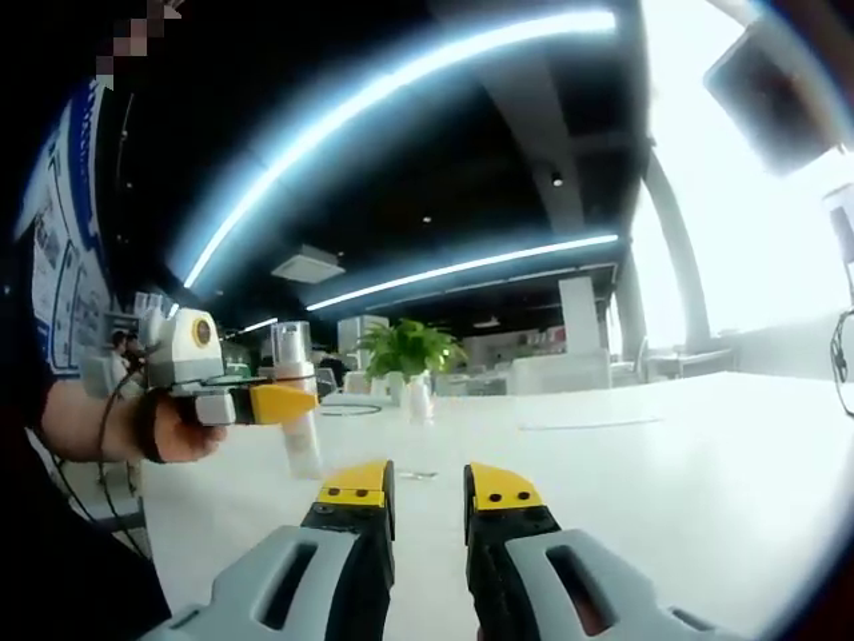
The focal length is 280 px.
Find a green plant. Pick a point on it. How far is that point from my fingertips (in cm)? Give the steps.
Where the fingertips would meet: at (464, 446), depth ≈ 12.8 cm
Green plant: at (407, 347), depth ≈ 93.4 cm
Forward = object depth - fingertip depth = 93.4 - 12.8 = 80.6 cm
Right of the fingertips ≈ -12.0 cm
Down from the fingertips ≈ 0.3 cm
Distance = √(forward² + right² + down²) = √(80.6² + (-12.0)² + 0.3²) = 81.5 cm
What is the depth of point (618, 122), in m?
1.63
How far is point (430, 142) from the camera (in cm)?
208.9
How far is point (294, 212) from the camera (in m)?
2.75
